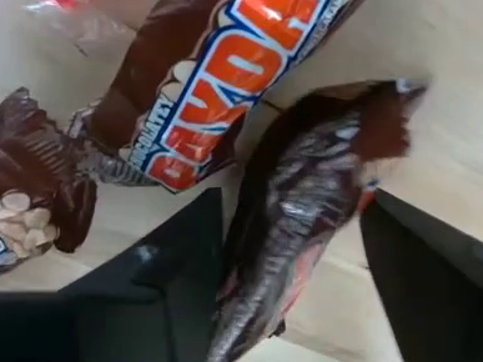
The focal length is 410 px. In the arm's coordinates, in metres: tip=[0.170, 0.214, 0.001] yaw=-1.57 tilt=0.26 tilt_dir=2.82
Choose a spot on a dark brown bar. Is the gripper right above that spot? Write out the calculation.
Dark brown bar: at (302, 217)
Where the gripper would land: (303, 210)
Offset right in the picture ≈ 0.000 m
Offset up in the picture ≈ 0.014 m
Picture right, in the arm's axes = (cos(yaw), sin(yaw)) = (cos(-1.57), sin(-1.57)) = (0.001, -1.000)
Picture up, in the arm's axes = (-sin(yaw), cos(yaw)) = (1.000, 0.001)
Move = offset right × picture right + offset up × picture up = 0.000 × (0.001, -1.000) + 0.014 × (1.000, 0.001) = (0.014, 0.000) m
Goal = tip + move = (0.170, 0.214) + (0.014, 0.000) = (0.184, 0.214) m
Distance to move = √(0.014² + 0.000²) = 0.014 m
Lined up (within 0.02 m)? 0.014 < 0.02, so yes
